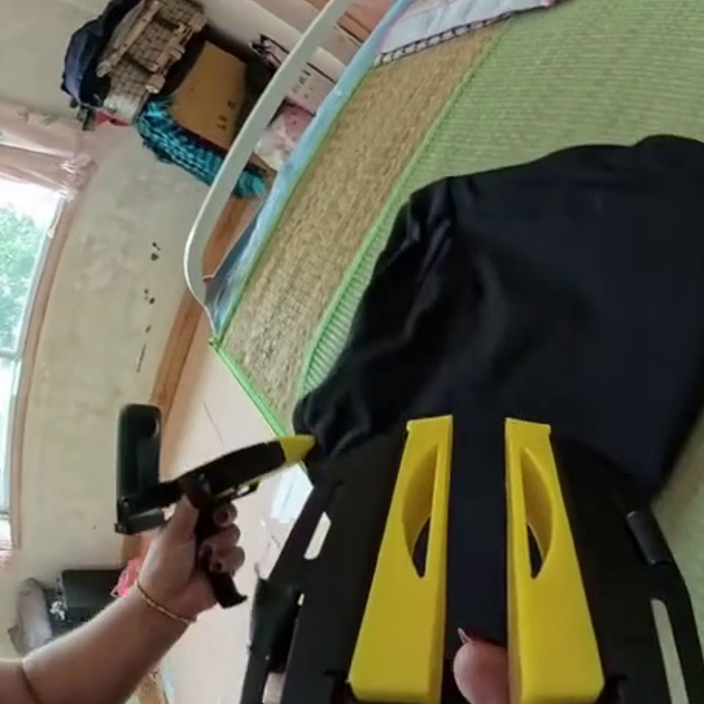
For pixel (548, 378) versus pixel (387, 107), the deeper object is pixel (387, 107).
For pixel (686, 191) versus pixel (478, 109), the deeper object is pixel (478, 109).
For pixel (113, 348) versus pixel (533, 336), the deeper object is pixel (113, 348).
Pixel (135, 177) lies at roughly 267.7 centimeters from the camera.
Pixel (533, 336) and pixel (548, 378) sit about 3.7 centimeters from each other.
